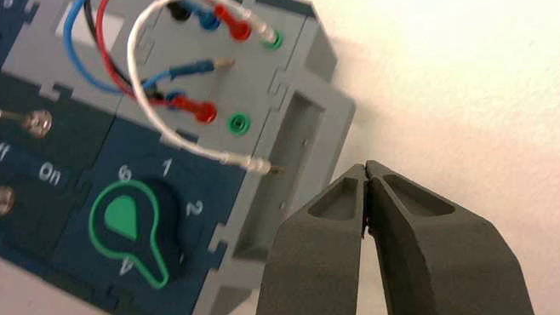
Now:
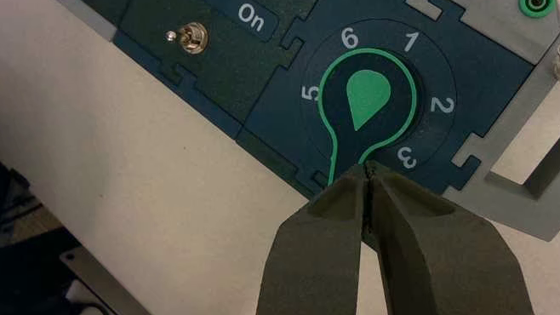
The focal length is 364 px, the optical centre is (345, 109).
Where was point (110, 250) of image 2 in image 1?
out of view
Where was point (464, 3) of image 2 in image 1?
[196, 134]
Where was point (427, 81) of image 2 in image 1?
[182, 193]
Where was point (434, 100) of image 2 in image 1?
[189, 206]
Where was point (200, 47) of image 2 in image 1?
[8, 206]
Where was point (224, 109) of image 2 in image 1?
[31, 254]
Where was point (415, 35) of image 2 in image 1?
[170, 161]
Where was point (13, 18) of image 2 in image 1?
out of view
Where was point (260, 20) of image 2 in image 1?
[57, 175]
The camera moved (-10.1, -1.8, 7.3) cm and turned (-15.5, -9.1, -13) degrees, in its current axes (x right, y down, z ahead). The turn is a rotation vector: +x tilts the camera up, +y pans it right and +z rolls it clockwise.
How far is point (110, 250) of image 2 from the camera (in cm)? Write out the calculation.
Match in image 1: out of view, so can't triangulate
Depth ≈ 32.9 cm
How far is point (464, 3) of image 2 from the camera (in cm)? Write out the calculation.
Match in image 1: (196, 134)
Lens distortion: small
Corrected for the turn = (196, 134) rotated by (15.5, 9.1, 13) degrees = (266, 9)
Shift in x = 266 − 464 = -198 px
Pixels from centre = 266 − 345 = -79 px
Depth = (focal length × move right − pixels from centre × move ahead) ÷ shift = (364 × (-10.1) − (-79) × 7.3) ÷ (-198) = (-3676.4 − (-576.7)) ÷ (-198) = -3099.7 ÷ (-198) = 15.7 cm
